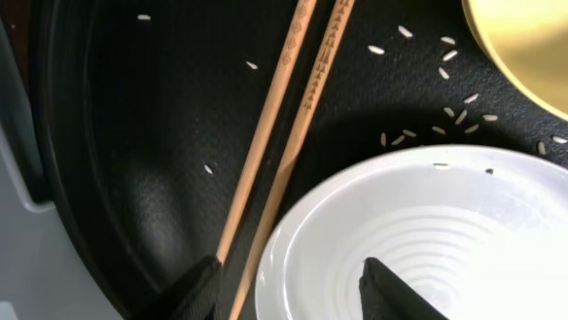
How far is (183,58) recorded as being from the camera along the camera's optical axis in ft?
0.54

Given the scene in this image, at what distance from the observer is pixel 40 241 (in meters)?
0.18

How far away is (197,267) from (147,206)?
12.8cm

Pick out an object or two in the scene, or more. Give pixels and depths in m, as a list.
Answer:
- pale grey-white round plate (438, 245): 0.160 m
- thin brown wooden chopsticks (261, 143): 0.164 m

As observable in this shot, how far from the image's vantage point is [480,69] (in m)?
0.14

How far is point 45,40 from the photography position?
0.16 metres

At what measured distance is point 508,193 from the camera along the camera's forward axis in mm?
138

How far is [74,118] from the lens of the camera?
0.597ft

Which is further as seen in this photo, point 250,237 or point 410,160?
point 250,237

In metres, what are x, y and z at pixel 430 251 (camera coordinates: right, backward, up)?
(0.076, -0.162, -0.047)

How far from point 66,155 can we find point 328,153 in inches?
5.92

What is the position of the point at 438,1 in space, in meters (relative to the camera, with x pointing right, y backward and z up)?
(0.066, -0.131, 0.067)

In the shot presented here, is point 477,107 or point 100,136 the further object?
point 100,136

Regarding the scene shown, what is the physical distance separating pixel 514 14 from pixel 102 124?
212 millimetres

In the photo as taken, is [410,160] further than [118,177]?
No

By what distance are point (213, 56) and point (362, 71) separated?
74 mm

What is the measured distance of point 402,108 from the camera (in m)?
0.15

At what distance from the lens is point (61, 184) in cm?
18.3
